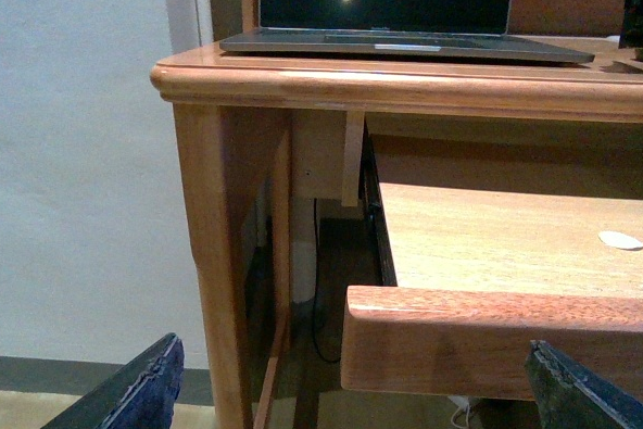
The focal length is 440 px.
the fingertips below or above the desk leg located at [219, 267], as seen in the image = below
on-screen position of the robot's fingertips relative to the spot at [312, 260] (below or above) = below
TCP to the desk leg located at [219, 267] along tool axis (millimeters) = 261
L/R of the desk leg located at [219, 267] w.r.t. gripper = left
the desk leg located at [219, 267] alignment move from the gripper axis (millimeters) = left by 95; down by 131
